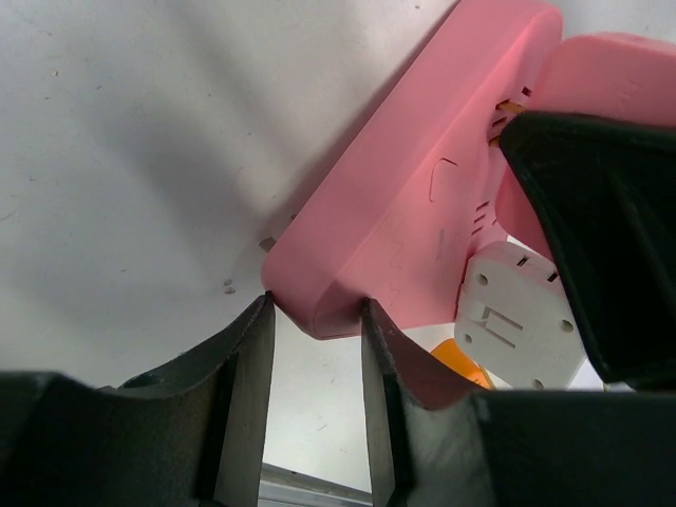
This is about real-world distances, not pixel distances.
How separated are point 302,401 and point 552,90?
0.697ft

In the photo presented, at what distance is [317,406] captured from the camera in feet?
0.877

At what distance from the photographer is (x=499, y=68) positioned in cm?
13.3

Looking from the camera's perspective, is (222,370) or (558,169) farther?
(558,169)

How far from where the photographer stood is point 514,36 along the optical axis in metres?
0.132

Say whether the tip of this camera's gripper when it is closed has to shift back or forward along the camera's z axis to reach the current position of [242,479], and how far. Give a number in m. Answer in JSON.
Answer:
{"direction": "back", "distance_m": 0.060}

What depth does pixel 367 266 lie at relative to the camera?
140mm

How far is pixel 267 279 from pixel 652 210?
0.113 metres

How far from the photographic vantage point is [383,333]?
106 millimetres

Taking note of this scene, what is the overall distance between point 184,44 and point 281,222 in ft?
0.236

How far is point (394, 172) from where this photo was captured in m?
0.136

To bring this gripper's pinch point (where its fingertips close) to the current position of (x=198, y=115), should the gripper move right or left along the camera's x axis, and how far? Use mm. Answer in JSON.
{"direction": "left", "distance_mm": 37}

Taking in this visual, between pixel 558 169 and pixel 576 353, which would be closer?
pixel 558 169

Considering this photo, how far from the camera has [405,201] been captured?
5.39 inches

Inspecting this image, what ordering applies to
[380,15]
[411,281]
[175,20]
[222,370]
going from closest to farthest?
[222,370] < [175,20] < [380,15] < [411,281]

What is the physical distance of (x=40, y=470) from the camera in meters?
0.034

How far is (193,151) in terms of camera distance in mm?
132

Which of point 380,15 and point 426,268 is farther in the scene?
point 426,268

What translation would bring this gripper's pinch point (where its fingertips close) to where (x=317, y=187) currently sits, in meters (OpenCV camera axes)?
(-0.002, -0.045, 0.014)

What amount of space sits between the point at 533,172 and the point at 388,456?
0.325 feet

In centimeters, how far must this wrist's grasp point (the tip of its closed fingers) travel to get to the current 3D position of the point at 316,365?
10.0

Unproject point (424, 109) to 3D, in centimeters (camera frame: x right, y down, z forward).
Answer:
(2.9, -4.9, 13.8)

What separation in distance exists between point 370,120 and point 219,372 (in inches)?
4.02

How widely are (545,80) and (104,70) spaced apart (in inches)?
4.87

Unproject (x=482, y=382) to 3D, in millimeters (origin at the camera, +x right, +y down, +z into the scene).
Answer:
(103, 89, 290)

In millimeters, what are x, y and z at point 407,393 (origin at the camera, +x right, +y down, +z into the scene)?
(11, 22, 66)

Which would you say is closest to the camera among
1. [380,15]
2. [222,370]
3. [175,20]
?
[222,370]
